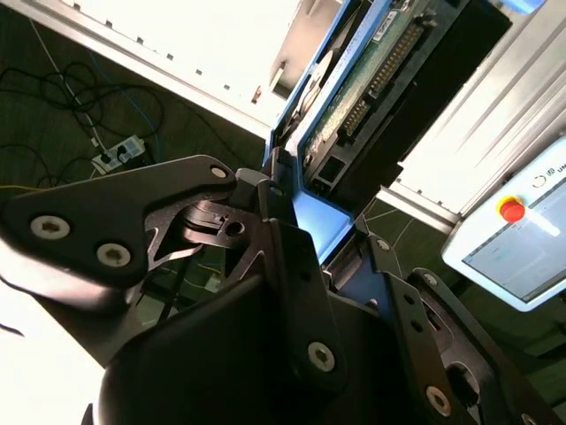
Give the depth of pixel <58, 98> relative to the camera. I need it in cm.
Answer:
Approximately 130.9 centimetres
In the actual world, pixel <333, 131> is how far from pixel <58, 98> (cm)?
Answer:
Approximately 151.4 centimetres
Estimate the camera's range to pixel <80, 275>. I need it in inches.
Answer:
Approximately 2.5 inches
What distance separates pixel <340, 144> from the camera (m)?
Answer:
Approximately 0.124 metres
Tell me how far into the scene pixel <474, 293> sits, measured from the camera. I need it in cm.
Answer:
Approximately 170.3 centimetres
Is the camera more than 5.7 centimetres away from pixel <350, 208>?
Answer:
Yep
